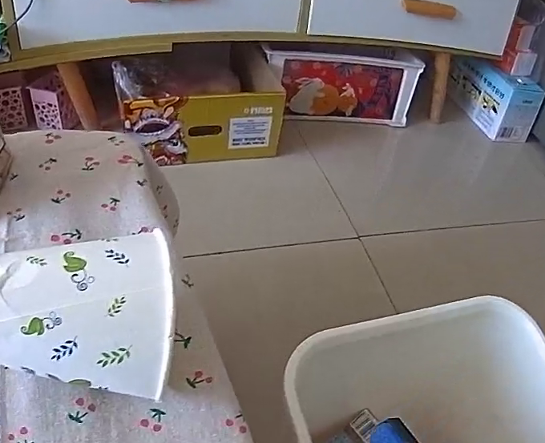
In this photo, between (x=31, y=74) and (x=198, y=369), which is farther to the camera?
(x=31, y=74)

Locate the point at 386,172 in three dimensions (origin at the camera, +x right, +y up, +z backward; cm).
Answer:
(22.2, 9.7, -93.8)

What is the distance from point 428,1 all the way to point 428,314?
2.397 feet

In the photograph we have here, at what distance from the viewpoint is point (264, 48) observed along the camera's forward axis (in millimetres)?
917

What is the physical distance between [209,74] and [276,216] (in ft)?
1.153

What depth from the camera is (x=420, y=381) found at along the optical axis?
410mm

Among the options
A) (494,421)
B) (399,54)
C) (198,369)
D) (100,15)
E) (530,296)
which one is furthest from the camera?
(399,54)

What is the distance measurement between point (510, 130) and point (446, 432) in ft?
2.966

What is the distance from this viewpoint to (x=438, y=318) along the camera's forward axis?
351 mm

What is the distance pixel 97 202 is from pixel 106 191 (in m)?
0.012

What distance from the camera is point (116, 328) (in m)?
0.195

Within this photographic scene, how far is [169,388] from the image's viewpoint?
226 millimetres

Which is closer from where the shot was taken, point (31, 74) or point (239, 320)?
point (239, 320)

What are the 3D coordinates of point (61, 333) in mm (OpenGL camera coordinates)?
(-87, -46, -188)

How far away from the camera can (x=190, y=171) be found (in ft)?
2.795

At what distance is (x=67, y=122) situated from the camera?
0.890m

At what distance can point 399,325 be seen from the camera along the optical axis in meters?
0.338

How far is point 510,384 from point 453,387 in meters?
0.063

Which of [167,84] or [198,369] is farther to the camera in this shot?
[167,84]

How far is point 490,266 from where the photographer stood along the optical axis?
0.804 m

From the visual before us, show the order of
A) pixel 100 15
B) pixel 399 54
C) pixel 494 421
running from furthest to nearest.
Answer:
pixel 399 54, pixel 100 15, pixel 494 421

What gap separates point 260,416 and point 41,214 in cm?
37.5

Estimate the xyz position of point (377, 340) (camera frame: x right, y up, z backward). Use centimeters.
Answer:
(7.5, -8.1, -33.5)
